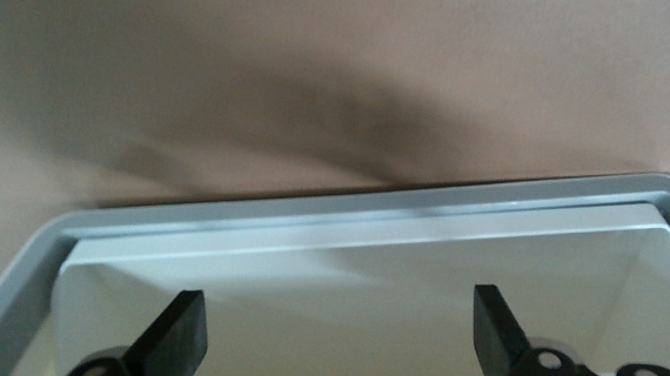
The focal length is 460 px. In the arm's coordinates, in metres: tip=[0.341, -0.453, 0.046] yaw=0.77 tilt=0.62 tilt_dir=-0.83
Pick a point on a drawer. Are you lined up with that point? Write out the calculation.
Drawer: pixel (381, 267)
Going straight down, the gripper lands at: (346, 240)
Offset right in the image ≈ 0.014 m
Offset up in the image ≈ -0.017 m
Image right, in the arm's axes = (cos(yaw), sin(yaw)) = (cos(0.77), sin(0.77)) = (0.718, 0.696)
Image up, in the arm's axes = (-sin(yaw), cos(yaw)) = (-0.696, 0.718)
Move = offset right · image right + offset up · image up = 0.014 · (0.718, 0.696) + (-0.017) · (-0.696, 0.718) = (0.022, -0.002) m
Target = tip + move = (0.341, -0.453) + (0.022, -0.002) = (0.363, -0.455) m
Length of the move = √(0.022² + (-0.002)²) = 0.022 m
Lined up (within 0.02 m)? 0.022 ≥ 0.02, so no
